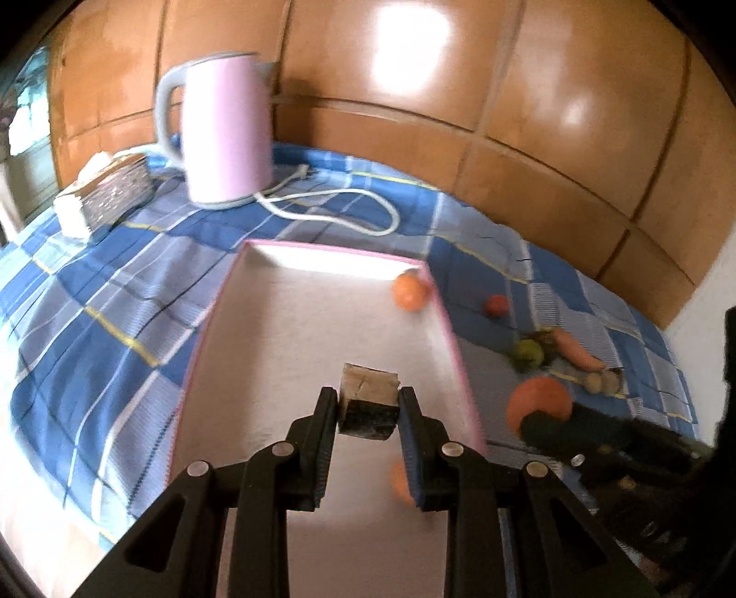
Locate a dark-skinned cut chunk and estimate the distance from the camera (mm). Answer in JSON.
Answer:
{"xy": [369, 401], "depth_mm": 110}

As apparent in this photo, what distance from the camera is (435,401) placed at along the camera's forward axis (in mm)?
209

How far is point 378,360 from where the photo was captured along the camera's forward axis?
226mm

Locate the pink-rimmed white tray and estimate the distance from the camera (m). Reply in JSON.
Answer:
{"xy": [295, 331], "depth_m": 0.228}

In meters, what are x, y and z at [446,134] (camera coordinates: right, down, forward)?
(0.140, -0.322, 0.396)

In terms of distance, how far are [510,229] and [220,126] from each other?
1.608 ft

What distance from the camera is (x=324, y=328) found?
23.7 centimetres

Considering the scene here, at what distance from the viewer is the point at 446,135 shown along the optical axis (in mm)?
397

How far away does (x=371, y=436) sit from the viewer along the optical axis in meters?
0.119

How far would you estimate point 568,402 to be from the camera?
4.73 inches

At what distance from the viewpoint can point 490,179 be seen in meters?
0.430

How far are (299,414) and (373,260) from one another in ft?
0.546

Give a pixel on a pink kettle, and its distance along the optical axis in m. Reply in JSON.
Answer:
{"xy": [221, 129], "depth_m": 0.277}

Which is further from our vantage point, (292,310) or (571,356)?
(571,356)

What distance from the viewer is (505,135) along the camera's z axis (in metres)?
0.365

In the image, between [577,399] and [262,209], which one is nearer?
[577,399]

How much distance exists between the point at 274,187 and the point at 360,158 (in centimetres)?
16.7

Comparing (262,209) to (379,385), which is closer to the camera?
(379,385)

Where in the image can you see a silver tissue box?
(104,193)

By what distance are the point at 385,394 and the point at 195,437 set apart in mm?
126

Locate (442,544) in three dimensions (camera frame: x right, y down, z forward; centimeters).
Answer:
(4.9, 14.2, 13.3)
